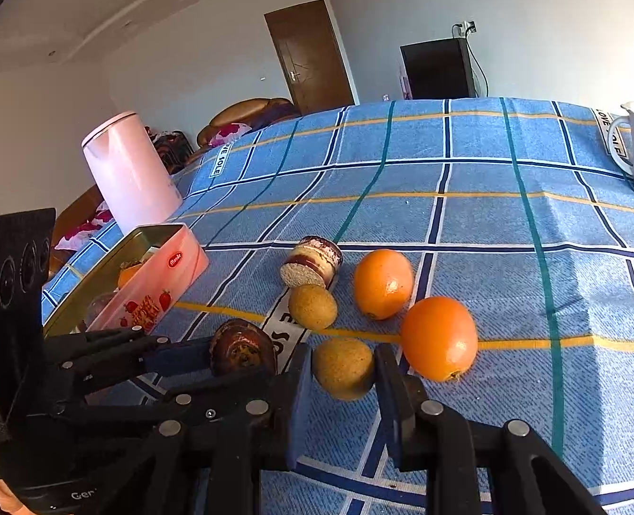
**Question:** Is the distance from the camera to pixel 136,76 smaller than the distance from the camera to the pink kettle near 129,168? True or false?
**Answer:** False

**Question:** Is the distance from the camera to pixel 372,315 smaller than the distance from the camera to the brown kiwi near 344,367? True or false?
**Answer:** False

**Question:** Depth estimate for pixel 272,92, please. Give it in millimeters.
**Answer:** Estimated at 3693 mm.

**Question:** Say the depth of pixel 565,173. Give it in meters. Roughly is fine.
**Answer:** Roughly 0.21 m from the viewpoint.

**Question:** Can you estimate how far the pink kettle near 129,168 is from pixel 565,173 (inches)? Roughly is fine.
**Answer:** Close to 24 in.

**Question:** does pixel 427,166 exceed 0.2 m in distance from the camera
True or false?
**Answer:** True

